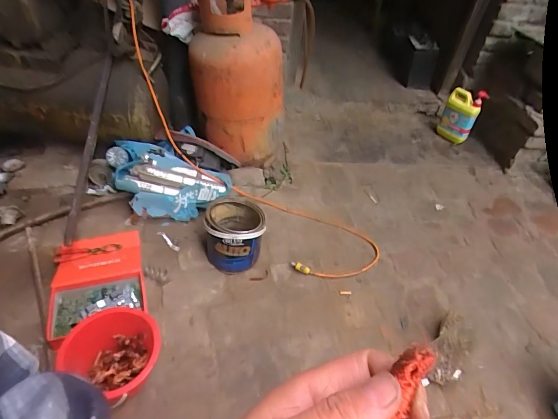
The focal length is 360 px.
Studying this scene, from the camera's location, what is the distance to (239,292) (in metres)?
0.959

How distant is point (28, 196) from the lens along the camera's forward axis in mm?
1175

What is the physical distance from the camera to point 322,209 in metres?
1.199

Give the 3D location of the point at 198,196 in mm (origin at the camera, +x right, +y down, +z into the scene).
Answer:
(-254, -40, 1127)

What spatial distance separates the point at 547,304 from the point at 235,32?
1189mm

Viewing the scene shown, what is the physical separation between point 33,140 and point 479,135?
1.717 metres

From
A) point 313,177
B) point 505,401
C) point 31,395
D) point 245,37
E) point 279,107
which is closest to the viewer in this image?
point 31,395

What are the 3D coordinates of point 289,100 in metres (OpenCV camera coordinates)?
(0.049, -0.493, 1.617)

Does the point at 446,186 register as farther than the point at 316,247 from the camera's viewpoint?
Yes

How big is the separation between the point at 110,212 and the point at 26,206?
0.910ft

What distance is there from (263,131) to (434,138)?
0.804 m

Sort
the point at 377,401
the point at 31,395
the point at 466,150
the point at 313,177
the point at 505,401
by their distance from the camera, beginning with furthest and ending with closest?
1. the point at 466,150
2. the point at 313,177
3. the point at 505,401
4. the point at 31,395
5. the point at 377,401

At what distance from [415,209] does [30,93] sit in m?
1.278

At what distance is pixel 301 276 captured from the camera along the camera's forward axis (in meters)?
1.000

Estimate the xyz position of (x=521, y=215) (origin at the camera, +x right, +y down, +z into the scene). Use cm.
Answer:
(84.9, 2.1, 125.2)

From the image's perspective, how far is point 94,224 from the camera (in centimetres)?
111.9

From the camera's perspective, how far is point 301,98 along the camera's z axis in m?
1.616

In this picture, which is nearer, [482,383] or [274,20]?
[482,383]

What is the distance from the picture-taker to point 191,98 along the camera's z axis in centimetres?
135.2

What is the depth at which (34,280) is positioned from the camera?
3.140 ft

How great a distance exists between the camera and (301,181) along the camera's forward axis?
1.309 meters

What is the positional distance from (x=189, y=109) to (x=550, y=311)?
1343 mm

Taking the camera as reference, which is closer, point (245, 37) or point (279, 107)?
point (245, 37)
